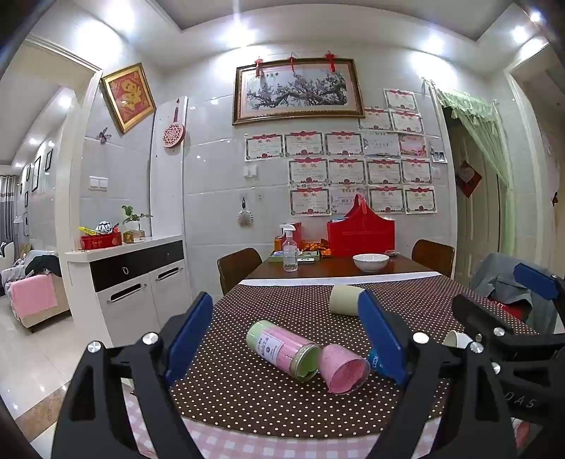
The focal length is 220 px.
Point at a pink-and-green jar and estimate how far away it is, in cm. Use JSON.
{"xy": [283, 350], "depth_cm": 30.7}
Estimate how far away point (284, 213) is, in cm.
148.6
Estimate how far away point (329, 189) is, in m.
1.433
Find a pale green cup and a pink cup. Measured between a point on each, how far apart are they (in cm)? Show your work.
Pale green cup: pixel (344, 300), depth ≈ 49.7 cm
Pink cup: pixel (343, 369), depth ≈ 26.8 cm
Gap in the image plane ≈ 7.2 cm
Depth gap = 49.7 − 26.8 = 22.9 cm
Total distance = √(gap in the image plane² + depth gap²) = √(7.2² + 22.9²) = 24.0 cm
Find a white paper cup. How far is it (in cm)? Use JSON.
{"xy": [457, 340], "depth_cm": 22.4}
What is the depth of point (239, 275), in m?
1.049
